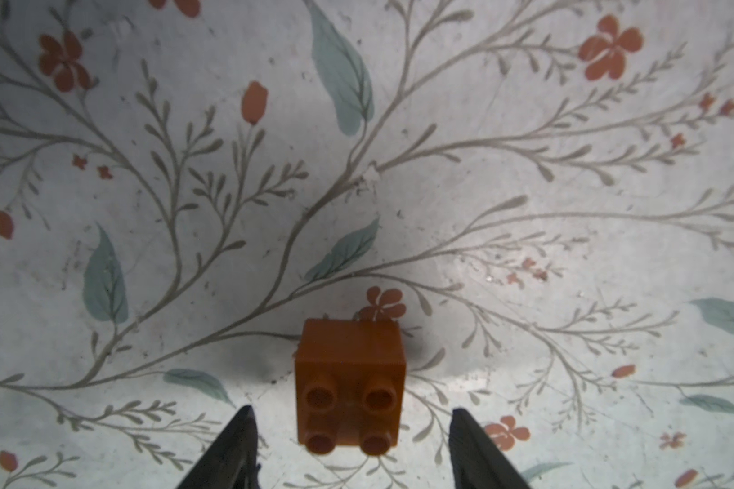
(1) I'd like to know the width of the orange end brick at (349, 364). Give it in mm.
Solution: 30
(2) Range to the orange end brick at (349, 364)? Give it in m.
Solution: 0.083
